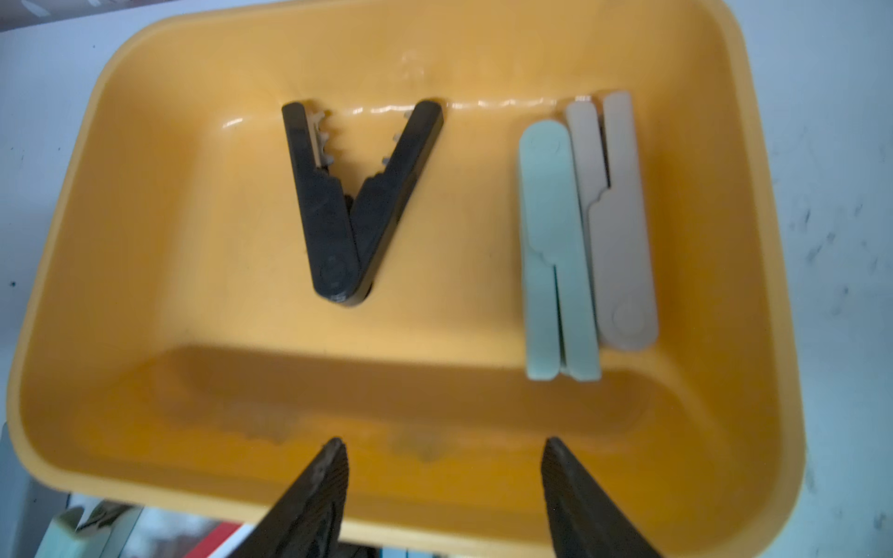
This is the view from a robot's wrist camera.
**Question:** Tell me whether the storage box at [169, 144] sits left of the fingers. (yes/no)
**Answer:** Yes

**Question:** How far must you still advance to be level with the storage box at [169, 144]? Round it. Answer in a sentence.
**Answer:** The remaining forward travel before the fingers are even with the storage box at [169, 144] is 17 centimeters.

**Question:** In the camera on the hand, the storage box at [169, 144] is how much up or down from the gripper center line? Round it. Answer in a sentence.
**Answer:** In the gripper's own frame, the storage box at [169, 144]'s up/down displacement from the approach line is 7 centimeters up.

